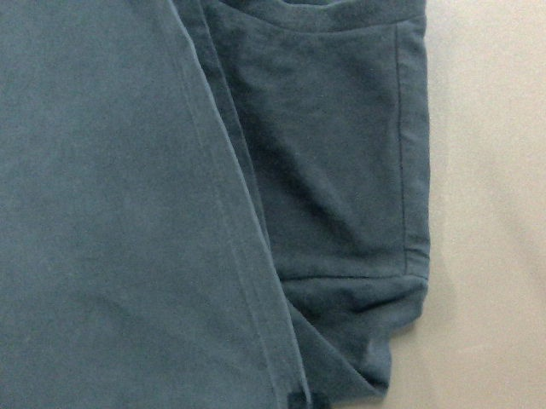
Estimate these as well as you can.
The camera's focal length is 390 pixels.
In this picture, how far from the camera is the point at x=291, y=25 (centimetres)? 19.5 cm
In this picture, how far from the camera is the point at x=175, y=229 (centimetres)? 16.9 cm
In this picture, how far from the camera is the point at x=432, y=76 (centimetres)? 19.7 cm
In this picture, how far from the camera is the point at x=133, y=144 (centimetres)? 17.5 cm
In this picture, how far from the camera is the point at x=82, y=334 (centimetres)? 17.5 cm
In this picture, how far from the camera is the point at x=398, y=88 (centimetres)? 18.5 cm
